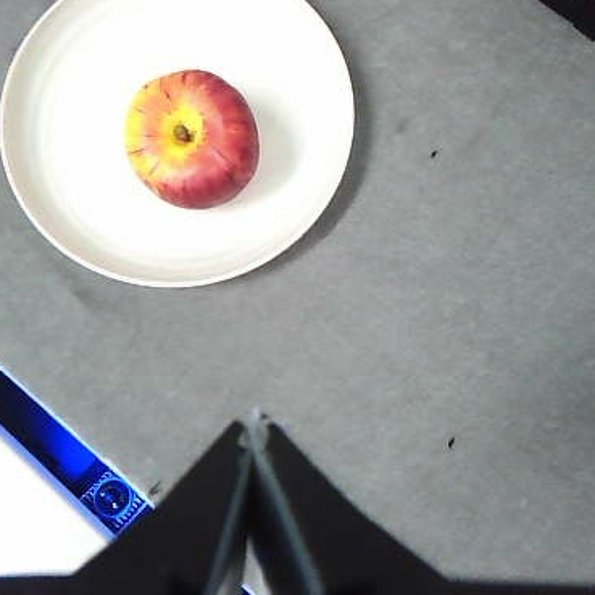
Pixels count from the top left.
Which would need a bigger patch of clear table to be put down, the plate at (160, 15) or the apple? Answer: The plate.
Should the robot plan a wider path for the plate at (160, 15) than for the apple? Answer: Yes.
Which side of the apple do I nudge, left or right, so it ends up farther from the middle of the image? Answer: Right.
